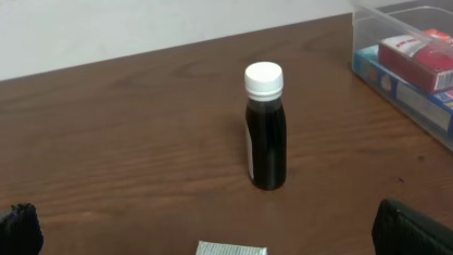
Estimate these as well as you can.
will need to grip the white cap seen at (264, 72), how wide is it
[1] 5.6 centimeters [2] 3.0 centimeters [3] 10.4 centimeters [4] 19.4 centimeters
2
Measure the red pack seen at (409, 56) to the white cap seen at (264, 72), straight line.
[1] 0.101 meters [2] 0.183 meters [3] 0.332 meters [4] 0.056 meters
2
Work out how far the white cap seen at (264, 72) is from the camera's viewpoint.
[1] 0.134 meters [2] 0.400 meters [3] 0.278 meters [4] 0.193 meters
3
